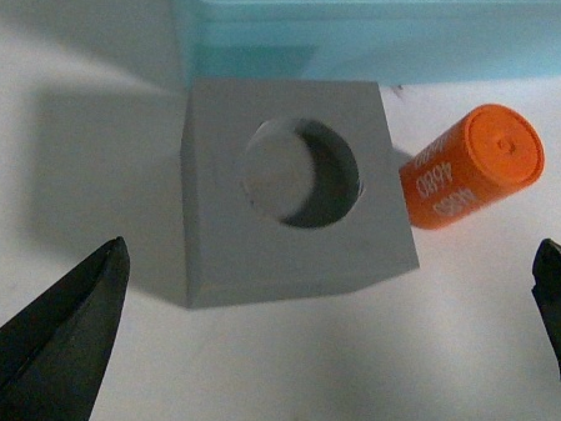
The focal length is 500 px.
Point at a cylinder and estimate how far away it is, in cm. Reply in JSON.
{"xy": [489, 156], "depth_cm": 23.8}
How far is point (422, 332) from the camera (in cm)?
27.5
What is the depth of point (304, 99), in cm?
22.5
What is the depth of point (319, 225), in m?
0.209
